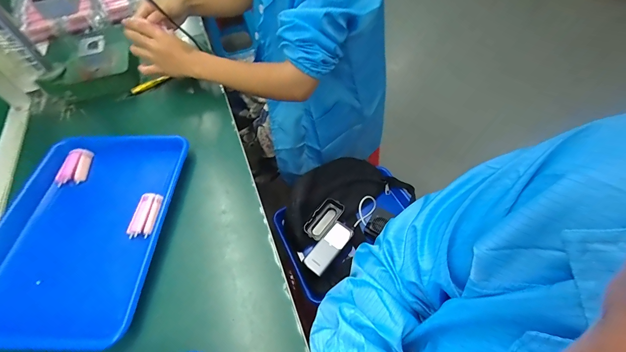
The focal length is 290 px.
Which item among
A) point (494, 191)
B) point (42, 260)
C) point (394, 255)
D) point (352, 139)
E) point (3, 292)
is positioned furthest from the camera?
point (352, 139)

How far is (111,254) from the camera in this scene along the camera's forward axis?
45.1cm

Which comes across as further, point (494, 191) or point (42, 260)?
point (42, 260)

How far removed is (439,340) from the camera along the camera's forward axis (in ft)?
1.015

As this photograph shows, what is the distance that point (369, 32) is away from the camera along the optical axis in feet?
2.135

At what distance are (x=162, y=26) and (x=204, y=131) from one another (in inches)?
9.69

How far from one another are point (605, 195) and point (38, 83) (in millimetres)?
913

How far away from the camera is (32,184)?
47.6 centimetres

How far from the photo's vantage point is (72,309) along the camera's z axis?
381mm

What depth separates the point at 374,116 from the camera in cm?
92.3

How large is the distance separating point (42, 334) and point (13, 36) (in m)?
0.568

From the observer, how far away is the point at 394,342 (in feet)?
1.074

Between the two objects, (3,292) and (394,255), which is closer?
(394,255)

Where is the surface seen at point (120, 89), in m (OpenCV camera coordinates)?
(-0.422, -0.190, 0.638)

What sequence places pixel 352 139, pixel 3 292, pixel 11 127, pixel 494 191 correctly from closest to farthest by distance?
pixel 494 191
pixel 3 292
pixel 11 127
pixel 352 139

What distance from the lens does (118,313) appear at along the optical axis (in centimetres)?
36.9

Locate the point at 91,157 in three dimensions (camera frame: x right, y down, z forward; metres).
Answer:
(-0.405, -0.034, 0.531)

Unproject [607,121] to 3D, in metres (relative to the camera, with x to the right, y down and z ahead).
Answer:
(0.191, -0.036, 0.189)

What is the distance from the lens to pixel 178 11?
26.80 inches

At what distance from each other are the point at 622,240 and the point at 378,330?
239 mm

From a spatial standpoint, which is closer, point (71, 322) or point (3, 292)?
point (71, 322)

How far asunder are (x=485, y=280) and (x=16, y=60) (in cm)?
87.5

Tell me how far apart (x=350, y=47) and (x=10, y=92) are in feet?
2.395
